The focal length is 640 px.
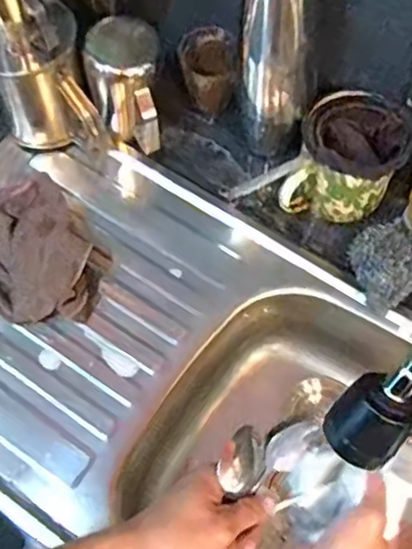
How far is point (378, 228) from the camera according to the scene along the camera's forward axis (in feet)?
2.171

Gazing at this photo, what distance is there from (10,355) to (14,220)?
5.86 inches

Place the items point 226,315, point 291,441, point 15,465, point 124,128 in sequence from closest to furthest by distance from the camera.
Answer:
point 291,441 → point 15,465 → point 226,315 → point 124,128

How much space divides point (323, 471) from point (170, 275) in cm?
27.7

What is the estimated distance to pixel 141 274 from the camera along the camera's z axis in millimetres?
699

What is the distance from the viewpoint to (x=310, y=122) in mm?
673

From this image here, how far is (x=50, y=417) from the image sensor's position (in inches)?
25.19

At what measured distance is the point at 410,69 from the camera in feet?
2.050

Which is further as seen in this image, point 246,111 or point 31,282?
point 246,111

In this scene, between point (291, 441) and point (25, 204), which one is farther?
point (25, 204)

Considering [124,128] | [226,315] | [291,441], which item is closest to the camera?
[291,441]

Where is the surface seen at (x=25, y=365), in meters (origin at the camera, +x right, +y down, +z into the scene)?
(-0.188, 0.095, 0.657)

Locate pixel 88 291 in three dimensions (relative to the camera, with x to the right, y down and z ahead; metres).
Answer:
(-0.124, 0.018, 0.673)

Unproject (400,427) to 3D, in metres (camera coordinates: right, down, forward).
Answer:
(0.120, 0.095, 0.394)

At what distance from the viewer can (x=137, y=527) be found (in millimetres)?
460

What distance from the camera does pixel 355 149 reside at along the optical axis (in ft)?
2.244

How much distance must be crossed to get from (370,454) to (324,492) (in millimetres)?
132

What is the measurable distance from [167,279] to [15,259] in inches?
6.34

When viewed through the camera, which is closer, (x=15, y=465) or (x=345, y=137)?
(x=15, y=465)

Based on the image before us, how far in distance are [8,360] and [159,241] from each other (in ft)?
0.684

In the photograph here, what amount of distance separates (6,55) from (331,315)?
0.457 meters

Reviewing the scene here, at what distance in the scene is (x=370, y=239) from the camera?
0.663m

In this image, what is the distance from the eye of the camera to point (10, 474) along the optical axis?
61.0cm
